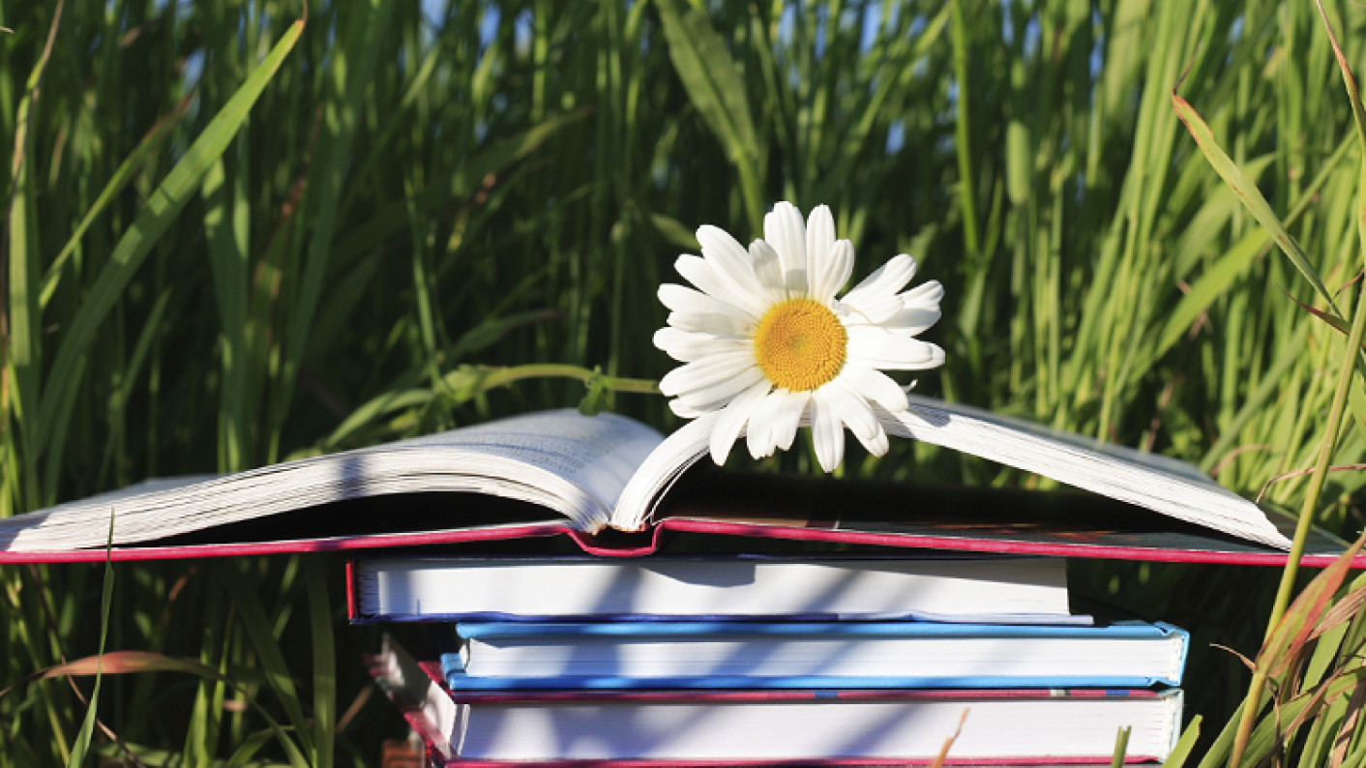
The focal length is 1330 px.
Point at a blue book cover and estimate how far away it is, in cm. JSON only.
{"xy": [808, 655], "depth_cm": 28.2}
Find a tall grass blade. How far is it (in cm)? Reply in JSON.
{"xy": [149, 234], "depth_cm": 32.6}
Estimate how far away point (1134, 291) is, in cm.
36.7
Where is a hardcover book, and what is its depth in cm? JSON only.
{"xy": [780, 723], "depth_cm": 28.1}
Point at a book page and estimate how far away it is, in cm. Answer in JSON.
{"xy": [1004, 450], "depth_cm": 26.8}
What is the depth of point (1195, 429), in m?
0.426
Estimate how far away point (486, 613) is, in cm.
27.9
